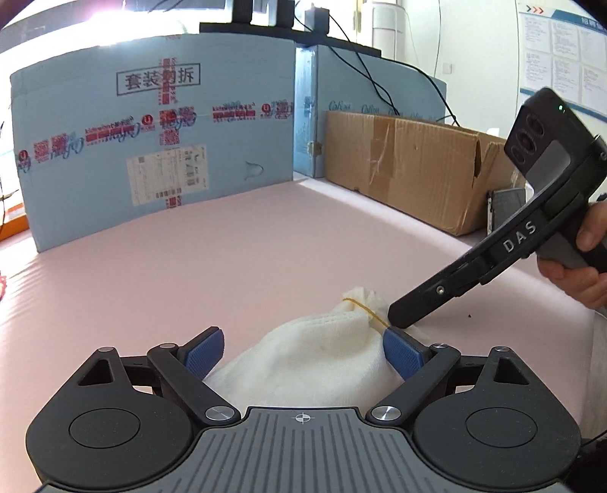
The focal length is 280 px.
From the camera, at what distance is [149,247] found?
0.982 feet

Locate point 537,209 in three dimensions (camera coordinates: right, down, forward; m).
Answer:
(0.117, -0.026, 0.105)

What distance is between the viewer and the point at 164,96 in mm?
322

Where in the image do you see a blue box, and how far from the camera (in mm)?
(152, 152), 350 mm

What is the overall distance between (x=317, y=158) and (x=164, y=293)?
0.417 m

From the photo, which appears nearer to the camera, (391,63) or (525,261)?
(525,261)

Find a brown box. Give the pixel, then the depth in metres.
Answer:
(410, 167), 0.366 metres

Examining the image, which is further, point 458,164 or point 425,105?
point 425,105

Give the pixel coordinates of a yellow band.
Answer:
[363,306]

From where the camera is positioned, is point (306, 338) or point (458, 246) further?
point (458, 246)

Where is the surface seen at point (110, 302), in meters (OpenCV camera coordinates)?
(-0.175, 0.037, 0.212)

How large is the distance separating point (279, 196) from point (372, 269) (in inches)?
9.39

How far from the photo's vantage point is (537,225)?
10.7cm

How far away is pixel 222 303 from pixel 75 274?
0.645 ft

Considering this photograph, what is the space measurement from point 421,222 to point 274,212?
0.694ft

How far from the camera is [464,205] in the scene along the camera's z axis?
0.314m

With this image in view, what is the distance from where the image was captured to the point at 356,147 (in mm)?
447

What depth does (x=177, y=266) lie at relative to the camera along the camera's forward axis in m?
0.268

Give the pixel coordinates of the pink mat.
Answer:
[266, 247]

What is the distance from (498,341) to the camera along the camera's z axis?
0.181 m

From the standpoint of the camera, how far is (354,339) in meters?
0.137

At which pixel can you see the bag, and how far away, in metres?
(315,360), 0.126 metres
